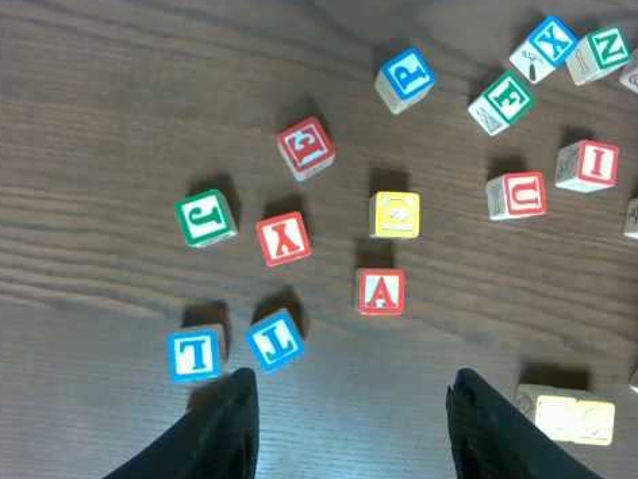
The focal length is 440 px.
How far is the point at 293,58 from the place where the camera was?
0.33 m

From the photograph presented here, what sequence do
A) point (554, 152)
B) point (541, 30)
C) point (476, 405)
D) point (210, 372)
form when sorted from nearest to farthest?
point (476, 405) < point (210, 372) < point (541, 30) < point (554, 152)

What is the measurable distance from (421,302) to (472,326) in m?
0.04

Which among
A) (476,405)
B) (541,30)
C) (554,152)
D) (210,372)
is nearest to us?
(476,405)

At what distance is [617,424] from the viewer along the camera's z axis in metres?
0.33

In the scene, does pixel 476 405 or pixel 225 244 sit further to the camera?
pixel 225 244

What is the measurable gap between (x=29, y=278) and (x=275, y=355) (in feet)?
0.59

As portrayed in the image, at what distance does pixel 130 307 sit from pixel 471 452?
0.962 ft

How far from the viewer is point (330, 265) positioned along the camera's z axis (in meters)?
0.32

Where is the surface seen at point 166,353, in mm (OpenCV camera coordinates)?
(-106, 80, 316)

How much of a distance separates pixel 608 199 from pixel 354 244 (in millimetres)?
211

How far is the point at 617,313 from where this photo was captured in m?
0.33

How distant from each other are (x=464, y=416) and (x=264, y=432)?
26.8 centimetres

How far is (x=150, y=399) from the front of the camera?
1.032 feet

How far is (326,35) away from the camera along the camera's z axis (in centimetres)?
33.3

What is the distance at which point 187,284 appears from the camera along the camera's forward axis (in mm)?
319

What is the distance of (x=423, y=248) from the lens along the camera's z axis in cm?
32.8

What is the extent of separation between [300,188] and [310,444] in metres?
0.19

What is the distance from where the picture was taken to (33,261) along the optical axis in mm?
315

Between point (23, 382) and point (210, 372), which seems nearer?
point (210, 372)

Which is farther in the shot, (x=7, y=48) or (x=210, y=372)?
(x=7, y=48)

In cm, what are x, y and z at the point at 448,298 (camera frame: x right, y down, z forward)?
(9.8, 4.5, 32.7)

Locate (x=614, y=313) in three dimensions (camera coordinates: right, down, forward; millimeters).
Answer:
(236, 59, 333)
